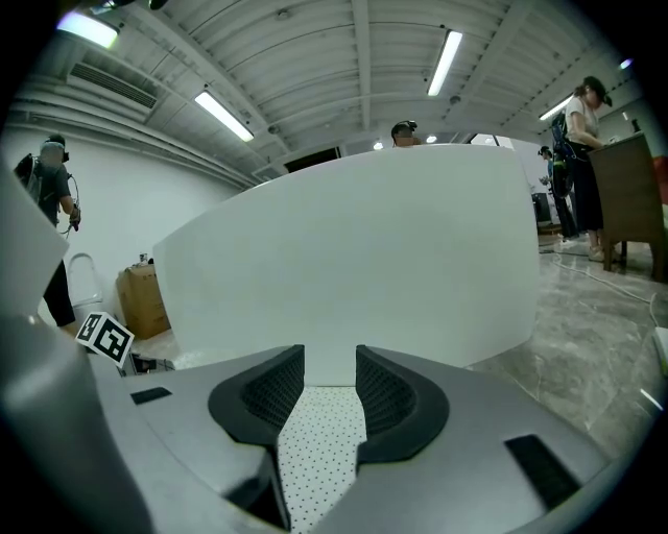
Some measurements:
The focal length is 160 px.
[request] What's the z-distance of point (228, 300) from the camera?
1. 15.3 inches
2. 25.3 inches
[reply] 1. 15.3 inches
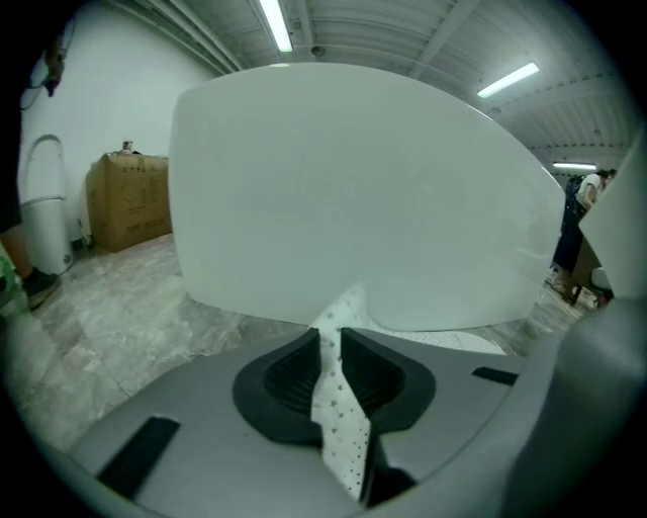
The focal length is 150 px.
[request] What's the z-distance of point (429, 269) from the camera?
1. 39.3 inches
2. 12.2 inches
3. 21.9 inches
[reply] 2. 12.2 inches
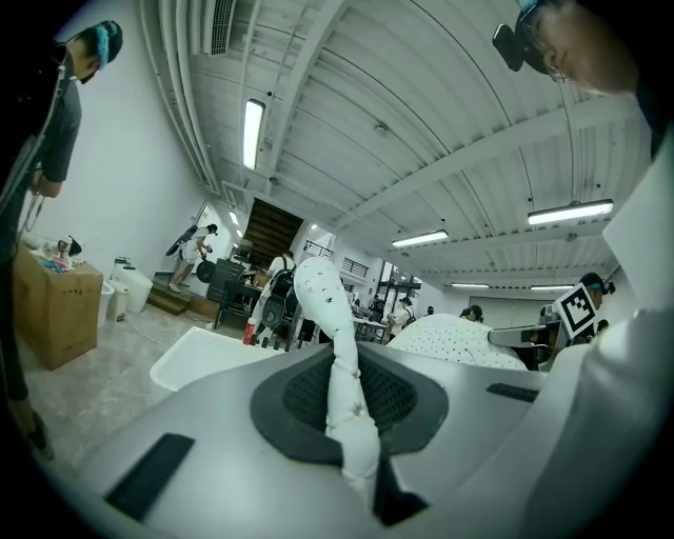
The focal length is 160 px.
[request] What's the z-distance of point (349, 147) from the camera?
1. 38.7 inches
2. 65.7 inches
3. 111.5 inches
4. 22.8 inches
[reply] 2. 65.7 inches
